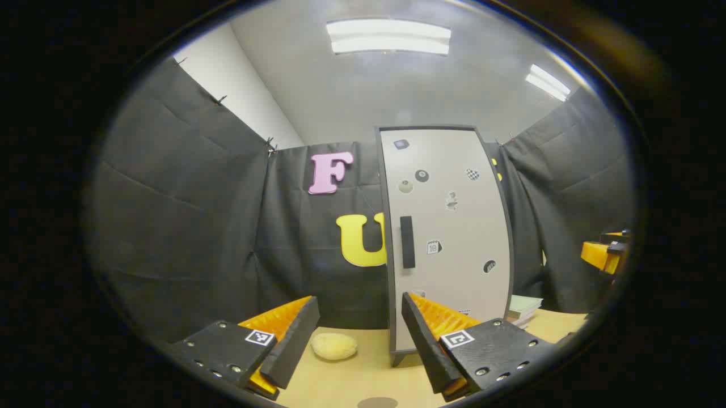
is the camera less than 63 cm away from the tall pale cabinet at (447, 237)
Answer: Yes.
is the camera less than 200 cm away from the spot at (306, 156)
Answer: Yes.
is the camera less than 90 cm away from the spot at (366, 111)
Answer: No.
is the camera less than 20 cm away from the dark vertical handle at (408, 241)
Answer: No.
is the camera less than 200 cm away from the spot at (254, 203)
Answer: Yes.
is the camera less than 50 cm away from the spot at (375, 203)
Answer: No.
